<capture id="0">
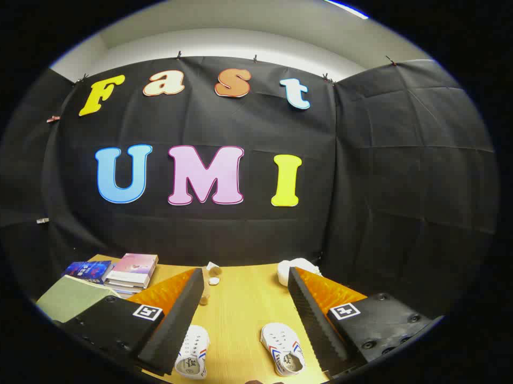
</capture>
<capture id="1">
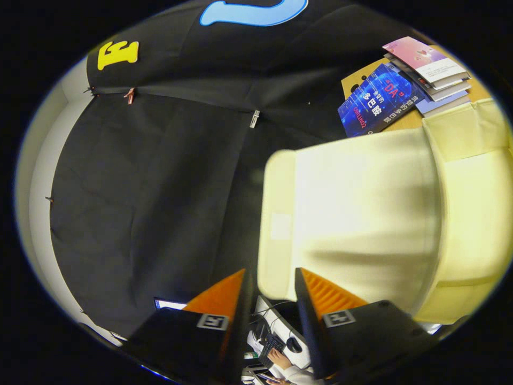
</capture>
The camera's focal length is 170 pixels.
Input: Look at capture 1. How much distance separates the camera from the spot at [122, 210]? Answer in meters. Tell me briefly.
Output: It's about 0.606 m away.
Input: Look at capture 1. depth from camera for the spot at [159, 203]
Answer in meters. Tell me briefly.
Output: I'd estimate 0.664 m.
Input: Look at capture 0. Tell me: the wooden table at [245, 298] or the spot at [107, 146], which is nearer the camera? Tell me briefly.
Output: I'd say the wooden table at [245, 298].
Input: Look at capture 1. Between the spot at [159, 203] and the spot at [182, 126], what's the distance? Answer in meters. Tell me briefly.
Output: Roughly 0.412 m.
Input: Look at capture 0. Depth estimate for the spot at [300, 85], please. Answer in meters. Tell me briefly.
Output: About 0.925 m from the camera.
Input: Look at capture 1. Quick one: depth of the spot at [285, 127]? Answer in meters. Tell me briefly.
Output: It's about 0.856 m away.
